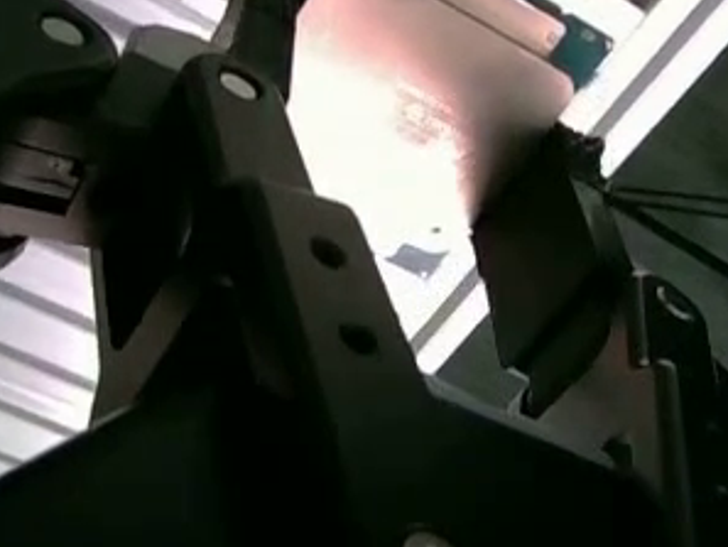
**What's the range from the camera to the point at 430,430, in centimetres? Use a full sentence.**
In camera coordinates, the point at 430,430 has a depth of 7.5 cm.

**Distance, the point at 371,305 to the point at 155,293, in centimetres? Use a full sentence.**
The estimated distance from the point at 155,293 to the point at 371,305 is 2.9 cm.

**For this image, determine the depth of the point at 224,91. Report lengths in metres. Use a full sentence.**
From the lens, the point at 224,91 is about 0.104 m away.

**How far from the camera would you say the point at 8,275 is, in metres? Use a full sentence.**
The distance from the camera to the point at 8,275 is 0.475 m.

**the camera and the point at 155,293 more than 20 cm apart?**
No

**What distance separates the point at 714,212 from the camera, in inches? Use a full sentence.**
Seen from the camera, the point at 714,212 lies at a depth of 54.3 in.

